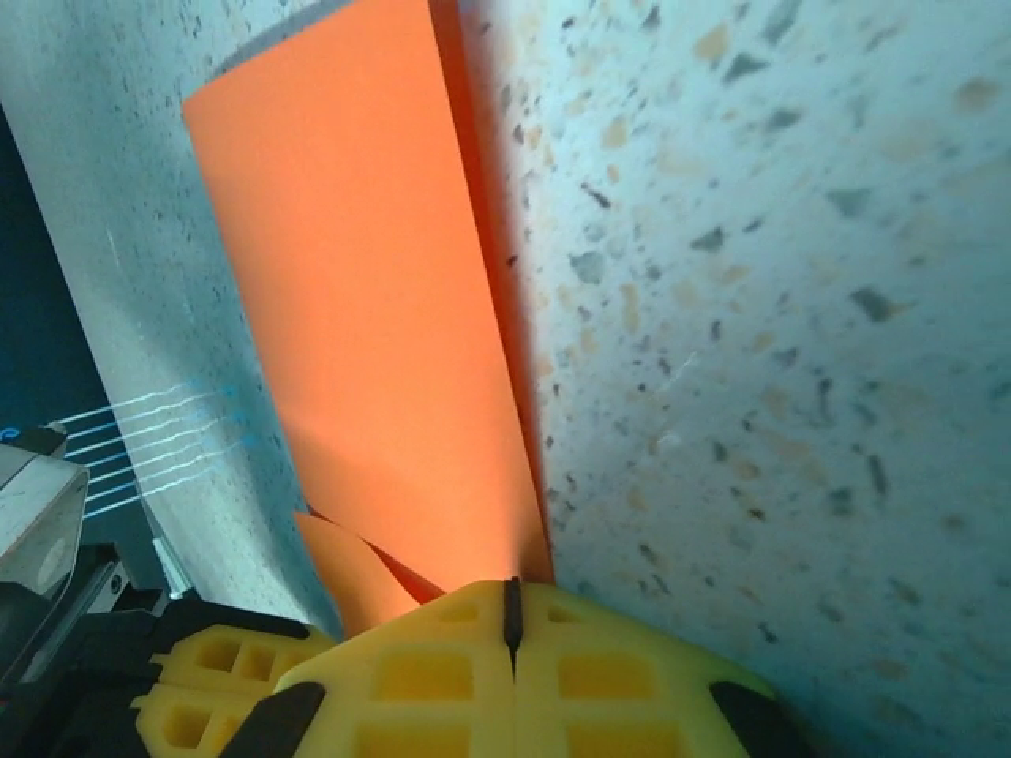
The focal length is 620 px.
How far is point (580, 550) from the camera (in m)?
0.081
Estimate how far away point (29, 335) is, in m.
0.587
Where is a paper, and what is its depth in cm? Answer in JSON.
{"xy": [324, 141], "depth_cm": 9.0}
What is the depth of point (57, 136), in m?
0.325
